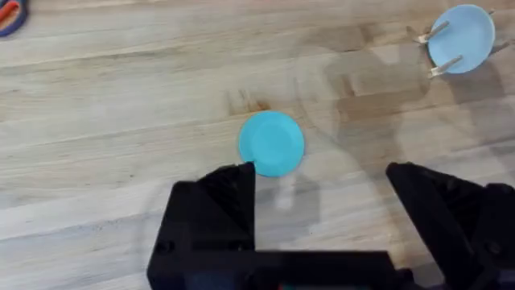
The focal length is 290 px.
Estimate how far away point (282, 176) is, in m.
0.511
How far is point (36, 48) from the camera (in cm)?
49.3
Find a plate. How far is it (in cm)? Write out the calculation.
Location: (270, 143)
Edge pixels: (239, 144), (304, 144)
Apparent size = 304 - 239 = 65 px
Physical size ≈ 11.5 cm
Depth = focal length * physical size / apparent size = 290 * 11.5 / 65 = 51.3 cm
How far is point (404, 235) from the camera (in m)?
0.522
